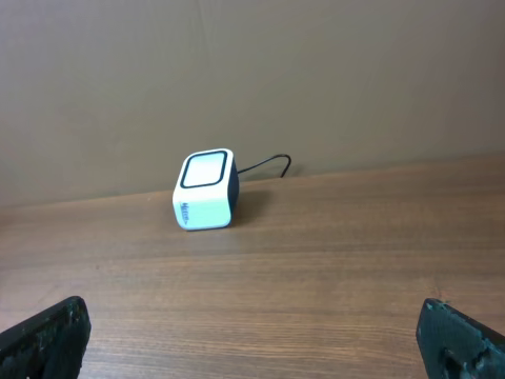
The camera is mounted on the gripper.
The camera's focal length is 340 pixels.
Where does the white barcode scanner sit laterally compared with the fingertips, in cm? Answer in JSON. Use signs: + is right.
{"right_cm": -7.3}
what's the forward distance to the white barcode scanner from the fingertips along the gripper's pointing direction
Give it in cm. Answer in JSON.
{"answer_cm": 39.6}
